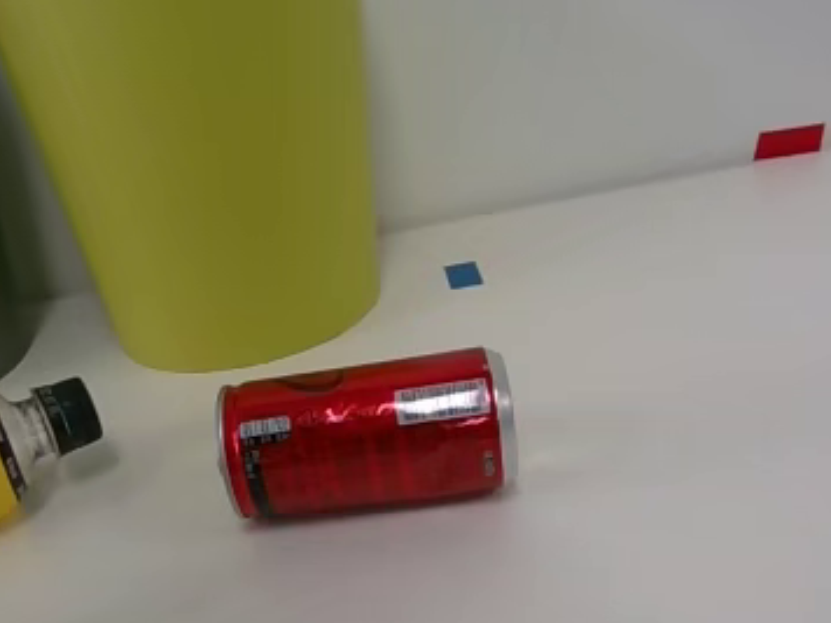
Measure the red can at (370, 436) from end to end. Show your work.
True span: about 10.5 cm
Edges: (219, 459), (512, 416)
Span in pixels = sqrt((512 - 219)^2 + (459 - 416)^2) = 296 px
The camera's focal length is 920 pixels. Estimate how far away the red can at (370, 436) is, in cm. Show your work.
Depth = focal length * true span / span in pixels = 920 * 10.5 / 296 = 32.6 cm
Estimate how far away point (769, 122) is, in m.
0.605
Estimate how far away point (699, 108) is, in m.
0.598
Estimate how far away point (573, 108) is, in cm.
59.6
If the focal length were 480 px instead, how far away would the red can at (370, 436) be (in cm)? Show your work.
Depth = focal length * true span / span in pixels = 480 * 10.5 / 296 = 17.0 cm
